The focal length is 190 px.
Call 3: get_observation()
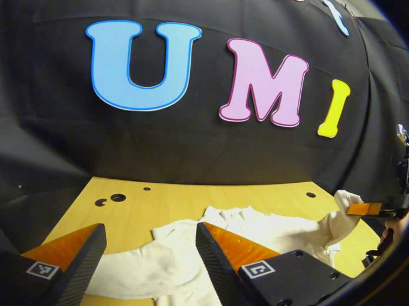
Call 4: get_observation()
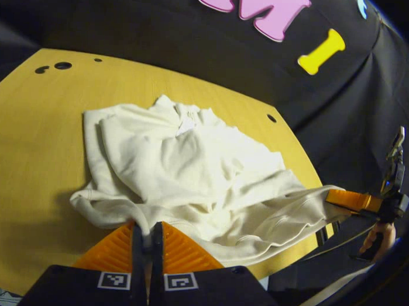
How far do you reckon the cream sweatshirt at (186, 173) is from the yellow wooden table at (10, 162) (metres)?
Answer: 0.301 m
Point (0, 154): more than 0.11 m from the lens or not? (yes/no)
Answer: Yes
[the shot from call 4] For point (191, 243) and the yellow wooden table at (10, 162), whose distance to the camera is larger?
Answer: The yellow wooden table at (10, 162)
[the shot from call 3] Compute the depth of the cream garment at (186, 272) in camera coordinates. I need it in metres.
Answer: 0.340 m
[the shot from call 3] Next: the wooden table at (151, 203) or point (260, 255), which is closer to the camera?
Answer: Point (260, 255)
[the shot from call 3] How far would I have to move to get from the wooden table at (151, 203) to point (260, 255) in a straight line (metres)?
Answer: 0.557 m
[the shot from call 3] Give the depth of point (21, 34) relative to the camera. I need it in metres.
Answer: 0.250 m
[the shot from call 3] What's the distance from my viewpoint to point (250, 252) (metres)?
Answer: 0.103 m
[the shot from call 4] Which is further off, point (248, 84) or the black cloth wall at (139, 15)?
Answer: Point (248, 84)
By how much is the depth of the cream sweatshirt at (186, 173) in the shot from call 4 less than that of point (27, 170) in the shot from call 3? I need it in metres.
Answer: 0.151 m
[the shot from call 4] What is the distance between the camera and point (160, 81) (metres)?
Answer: 0.562 m
